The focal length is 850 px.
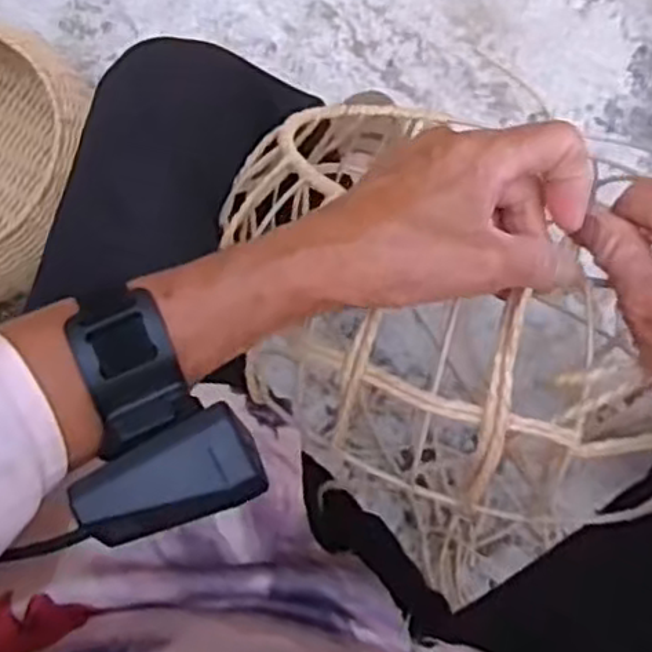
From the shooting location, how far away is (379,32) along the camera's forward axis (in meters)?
1.018

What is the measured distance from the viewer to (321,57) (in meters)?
0.996

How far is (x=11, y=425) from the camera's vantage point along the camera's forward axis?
0.308 meters

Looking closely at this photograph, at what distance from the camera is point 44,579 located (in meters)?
0.384

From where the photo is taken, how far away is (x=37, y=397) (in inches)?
12.33

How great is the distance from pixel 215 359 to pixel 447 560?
596mm

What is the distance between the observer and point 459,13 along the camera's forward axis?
1044 mm

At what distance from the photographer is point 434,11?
1.039m

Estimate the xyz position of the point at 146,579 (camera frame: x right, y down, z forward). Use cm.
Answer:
(-7.8, 10.5, 38.4)

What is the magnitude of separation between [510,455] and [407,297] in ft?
2.039

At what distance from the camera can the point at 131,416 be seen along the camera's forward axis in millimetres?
331

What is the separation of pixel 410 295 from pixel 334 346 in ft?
1.903

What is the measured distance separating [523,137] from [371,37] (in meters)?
0.706

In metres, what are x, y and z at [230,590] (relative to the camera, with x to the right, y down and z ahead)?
(-0.043, 0.110, 0.393)

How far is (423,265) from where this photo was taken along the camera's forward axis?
343mm

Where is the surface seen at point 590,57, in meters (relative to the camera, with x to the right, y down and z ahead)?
(0.316, -0.328, 1.064)
